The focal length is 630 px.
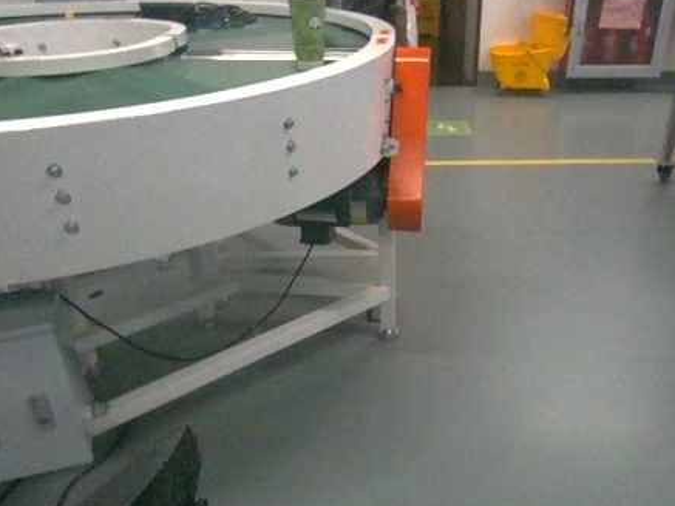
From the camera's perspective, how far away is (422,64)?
149.2cm

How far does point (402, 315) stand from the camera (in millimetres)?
1995

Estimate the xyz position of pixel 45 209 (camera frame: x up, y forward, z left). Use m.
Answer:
(0.064, 0.980, 0.429)

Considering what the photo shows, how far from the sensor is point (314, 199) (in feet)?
4.12

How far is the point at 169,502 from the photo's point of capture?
0.291 ft

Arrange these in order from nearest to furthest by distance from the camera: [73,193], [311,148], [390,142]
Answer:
[73,193] < [311,148] < [390,142]

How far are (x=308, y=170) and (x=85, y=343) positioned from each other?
824 mm

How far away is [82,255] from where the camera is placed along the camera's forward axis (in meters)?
1.03

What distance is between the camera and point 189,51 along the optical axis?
1708 millimetres

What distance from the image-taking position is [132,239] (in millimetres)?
1052

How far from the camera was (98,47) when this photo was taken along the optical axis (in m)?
1.98

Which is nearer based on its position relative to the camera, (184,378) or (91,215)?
(91,215)

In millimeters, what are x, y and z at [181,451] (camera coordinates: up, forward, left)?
(-30, 95, 23)

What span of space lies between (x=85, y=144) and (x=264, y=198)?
310mm

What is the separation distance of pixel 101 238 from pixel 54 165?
0.13m

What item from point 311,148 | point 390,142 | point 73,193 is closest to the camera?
point 73,193

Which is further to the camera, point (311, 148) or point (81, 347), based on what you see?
point (81, 347)

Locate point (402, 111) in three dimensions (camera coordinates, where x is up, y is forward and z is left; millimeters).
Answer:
(336, 1506, -156)

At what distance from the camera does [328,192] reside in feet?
4.22

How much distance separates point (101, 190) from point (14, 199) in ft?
0.38

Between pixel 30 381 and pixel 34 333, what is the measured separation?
9.7 centimetres

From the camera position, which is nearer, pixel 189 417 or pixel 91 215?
pixel 91 215

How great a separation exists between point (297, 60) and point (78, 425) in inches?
36.49
